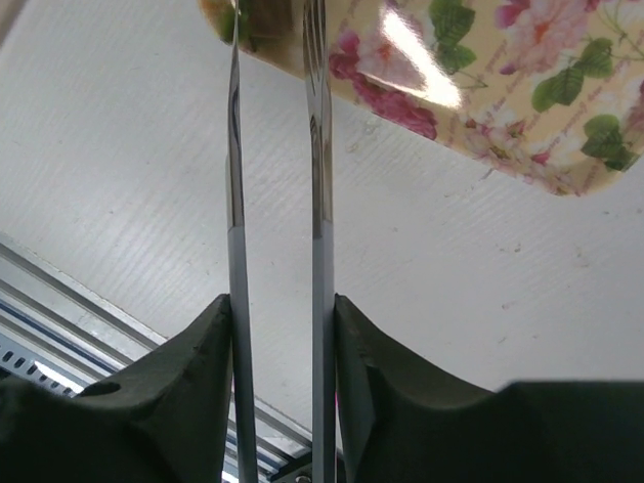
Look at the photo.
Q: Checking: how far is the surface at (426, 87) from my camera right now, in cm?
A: 21.1
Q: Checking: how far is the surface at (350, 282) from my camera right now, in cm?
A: 27.8
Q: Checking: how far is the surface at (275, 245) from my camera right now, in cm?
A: 26.3
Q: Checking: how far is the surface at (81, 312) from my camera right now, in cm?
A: 29.6
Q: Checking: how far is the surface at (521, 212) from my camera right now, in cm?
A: 25.1
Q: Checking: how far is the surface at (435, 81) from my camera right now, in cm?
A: 20.9
